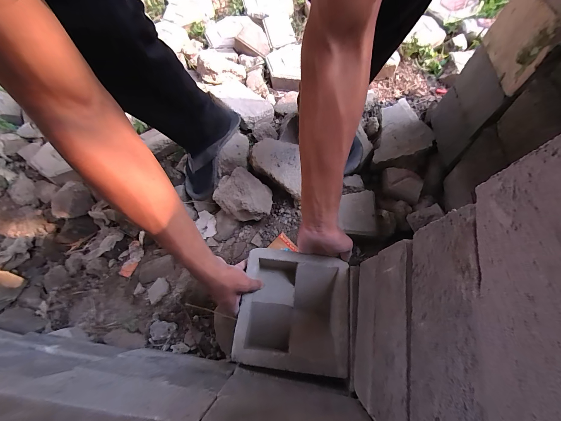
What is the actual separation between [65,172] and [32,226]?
166mm

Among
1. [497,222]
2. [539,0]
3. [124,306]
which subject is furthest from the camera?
[124,306]

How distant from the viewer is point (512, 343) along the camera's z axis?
0.125 meters

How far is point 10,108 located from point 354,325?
118.8cm

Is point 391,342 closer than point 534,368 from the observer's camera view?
No

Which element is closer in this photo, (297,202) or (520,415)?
(520,415)

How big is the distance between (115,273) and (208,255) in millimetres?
409

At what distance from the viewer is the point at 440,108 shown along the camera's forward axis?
647 mm

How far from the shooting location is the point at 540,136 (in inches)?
13.89

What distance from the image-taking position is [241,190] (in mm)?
585

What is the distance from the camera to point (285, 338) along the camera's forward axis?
463 mm

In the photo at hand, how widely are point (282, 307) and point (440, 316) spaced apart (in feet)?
1.054

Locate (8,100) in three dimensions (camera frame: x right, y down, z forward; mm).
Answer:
(-882, -354, 801)

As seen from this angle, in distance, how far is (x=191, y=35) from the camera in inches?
40.23

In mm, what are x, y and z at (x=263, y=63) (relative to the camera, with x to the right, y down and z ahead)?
(-60, -520, 876)

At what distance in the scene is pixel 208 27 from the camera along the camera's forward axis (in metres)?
1.009

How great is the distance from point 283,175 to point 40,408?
0.526 meters

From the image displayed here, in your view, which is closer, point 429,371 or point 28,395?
point 429,371

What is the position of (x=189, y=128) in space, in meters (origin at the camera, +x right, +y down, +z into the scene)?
(-0.176, -0.157, 0.477)

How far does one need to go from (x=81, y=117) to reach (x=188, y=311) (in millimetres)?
434

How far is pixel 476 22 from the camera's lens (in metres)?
0.885

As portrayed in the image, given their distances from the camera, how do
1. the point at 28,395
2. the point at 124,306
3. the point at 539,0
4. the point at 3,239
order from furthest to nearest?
the point at 3,239 > the point at 124,306 > the point at 539,0 > the point at 28,395

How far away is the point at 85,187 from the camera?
67.5 centimetres
